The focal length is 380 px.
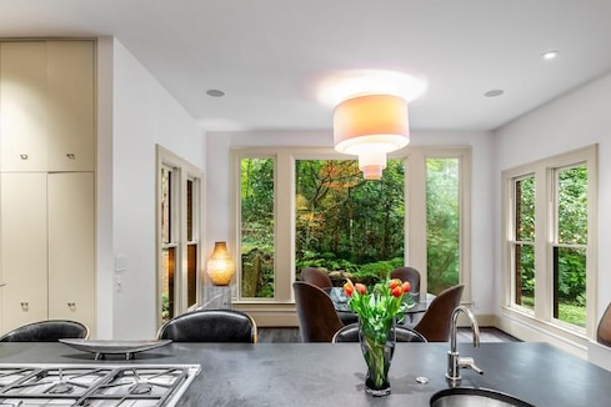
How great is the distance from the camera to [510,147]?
517 cm

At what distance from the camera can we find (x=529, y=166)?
4.74m

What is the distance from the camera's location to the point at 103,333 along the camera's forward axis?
2.73 meters

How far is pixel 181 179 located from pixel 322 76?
6.62ft

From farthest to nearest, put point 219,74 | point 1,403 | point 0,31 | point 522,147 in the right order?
point 522,147 → point 219,74 → point 0,31 → point 1,403

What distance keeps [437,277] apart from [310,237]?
1950 mm

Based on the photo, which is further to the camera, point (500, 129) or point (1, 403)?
point (500, 129)

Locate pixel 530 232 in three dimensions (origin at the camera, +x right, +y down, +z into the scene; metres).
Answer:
(2.85, 0.38, 4.88)

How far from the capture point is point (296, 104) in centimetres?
434

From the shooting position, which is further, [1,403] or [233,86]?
[233,86]

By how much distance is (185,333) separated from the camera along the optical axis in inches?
79.7

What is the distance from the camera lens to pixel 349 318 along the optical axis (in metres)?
3.57

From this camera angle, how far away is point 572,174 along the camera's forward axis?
13.7ft

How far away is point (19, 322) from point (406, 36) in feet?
11.6

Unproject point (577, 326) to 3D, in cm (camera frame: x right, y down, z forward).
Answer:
(290, 132, 404)

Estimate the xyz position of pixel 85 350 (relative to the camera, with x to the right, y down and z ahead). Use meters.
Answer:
(-0.94, 0.63, 1.60)

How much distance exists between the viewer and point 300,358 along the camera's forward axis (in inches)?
64.3

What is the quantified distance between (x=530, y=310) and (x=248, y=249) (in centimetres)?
385

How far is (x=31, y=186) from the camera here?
9.16 feet

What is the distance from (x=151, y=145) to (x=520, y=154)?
437 centimetres

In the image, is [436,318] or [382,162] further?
[382,162]

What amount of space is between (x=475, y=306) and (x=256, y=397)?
5.06 m

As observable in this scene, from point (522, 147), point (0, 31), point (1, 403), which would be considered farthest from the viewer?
point (522, 147)
